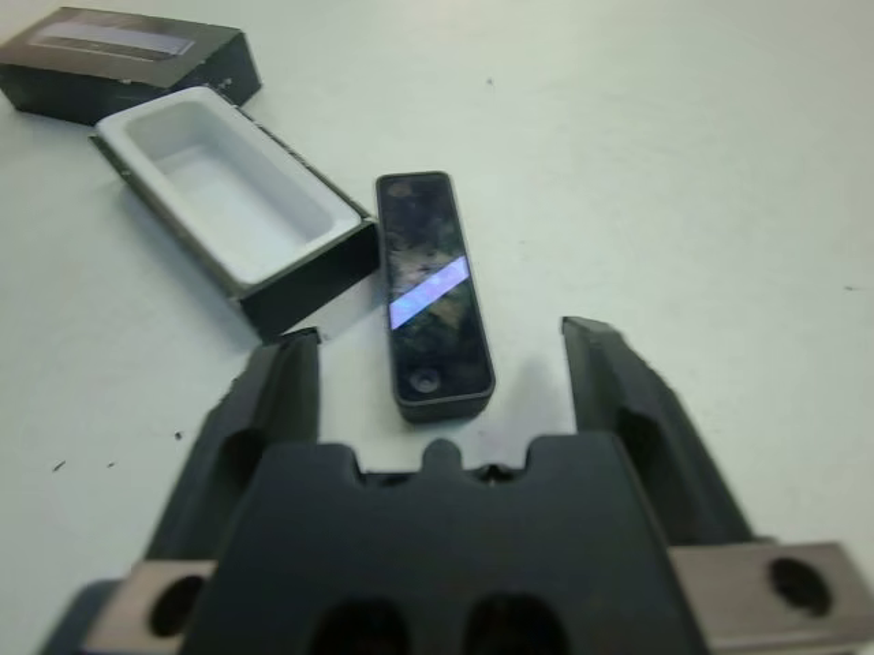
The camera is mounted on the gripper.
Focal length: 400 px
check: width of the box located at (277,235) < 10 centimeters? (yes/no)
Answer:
yes
